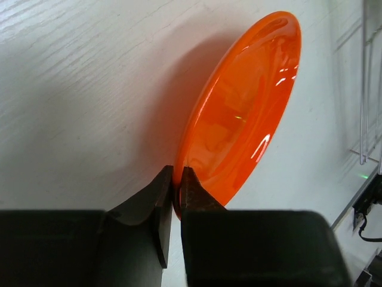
As for the spot at pixel (x=266, y=29) and the orange plate at (x=244, y=107), the farther away is the orange plate at (x=244, y=107).
Looking at the spot at pixel (x=173, y=20) and the spot at pixel (x=270, y=185), what sits nearer the lens is the spot at pixel (x=173, y=20).
Comparing the spot at pixel (x=277, y=147) and the spot at pixel (x=286, y=191), the more distant object is the spot at pixel (x=286, y=191).
The spot at pixel (x=173, y=20) and the orange plate at (x=244, y=107) are 3 in apart.
From the look of it, the spot at pixel (x=312, y=110) is 11 in from the camera.
The depth of the spot at pixel (x=128, y=114) is 6 in.
In the real scene, the spot at pixel (x=270, y=185) and the spot at pixel (x=128, y=114) are separated by 8 in, point to point.
